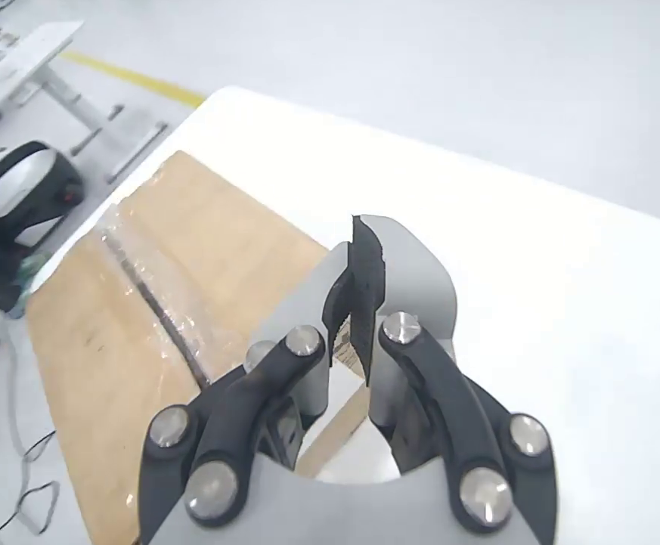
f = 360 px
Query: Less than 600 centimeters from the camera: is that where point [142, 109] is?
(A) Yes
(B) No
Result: (A)
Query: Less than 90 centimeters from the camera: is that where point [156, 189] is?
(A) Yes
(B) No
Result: (A)
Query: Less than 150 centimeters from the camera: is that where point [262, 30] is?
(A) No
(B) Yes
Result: (A)
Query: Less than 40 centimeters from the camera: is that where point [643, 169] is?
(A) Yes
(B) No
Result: (B)
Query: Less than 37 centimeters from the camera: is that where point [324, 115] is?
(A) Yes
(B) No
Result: (B)
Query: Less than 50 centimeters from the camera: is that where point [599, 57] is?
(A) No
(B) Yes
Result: (A)
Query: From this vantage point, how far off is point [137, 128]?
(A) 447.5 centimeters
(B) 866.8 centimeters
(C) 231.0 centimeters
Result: (C)
